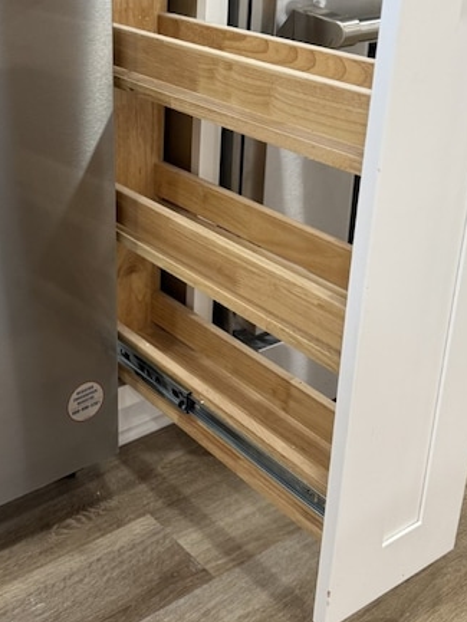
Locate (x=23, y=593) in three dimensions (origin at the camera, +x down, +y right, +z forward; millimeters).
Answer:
(357, -268, 1075)

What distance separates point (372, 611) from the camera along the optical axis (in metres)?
1.10

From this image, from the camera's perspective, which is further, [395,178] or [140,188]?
[140,188]

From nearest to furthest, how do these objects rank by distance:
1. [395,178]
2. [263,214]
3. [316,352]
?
[395,178], [316,352], [263,214]

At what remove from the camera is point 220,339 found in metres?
1.16

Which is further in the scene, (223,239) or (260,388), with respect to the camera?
(260,388)

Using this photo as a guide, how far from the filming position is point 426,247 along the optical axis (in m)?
0.78

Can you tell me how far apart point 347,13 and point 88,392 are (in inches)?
24.5

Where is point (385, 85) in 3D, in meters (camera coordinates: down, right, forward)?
(-0.18, 0.12, 0.66)

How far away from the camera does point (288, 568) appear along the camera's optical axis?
114cm

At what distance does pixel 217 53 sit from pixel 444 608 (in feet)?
2.43

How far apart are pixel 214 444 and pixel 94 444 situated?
0.21 meters

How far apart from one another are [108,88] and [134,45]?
0.21 ft

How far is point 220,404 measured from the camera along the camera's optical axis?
1.00 m

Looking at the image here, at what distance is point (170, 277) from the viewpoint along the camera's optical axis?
4.11 ft

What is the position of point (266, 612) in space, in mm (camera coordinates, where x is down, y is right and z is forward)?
(368, 37, 1078)

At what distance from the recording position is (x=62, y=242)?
0.97m

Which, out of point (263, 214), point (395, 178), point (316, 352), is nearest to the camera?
point (395, 178)

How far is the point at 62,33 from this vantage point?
855 mm

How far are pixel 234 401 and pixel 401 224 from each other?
1.39 feet

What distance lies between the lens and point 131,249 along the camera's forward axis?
1068mm

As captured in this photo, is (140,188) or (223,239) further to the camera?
(140,188)

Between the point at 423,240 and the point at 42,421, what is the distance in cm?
55
